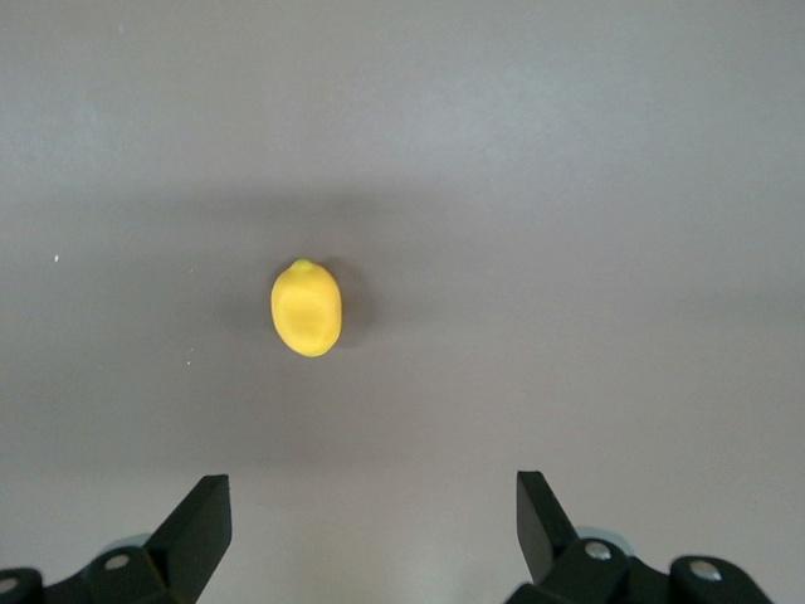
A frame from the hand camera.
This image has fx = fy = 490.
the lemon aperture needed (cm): 6.1
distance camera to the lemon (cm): 42.6
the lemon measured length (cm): 8.7
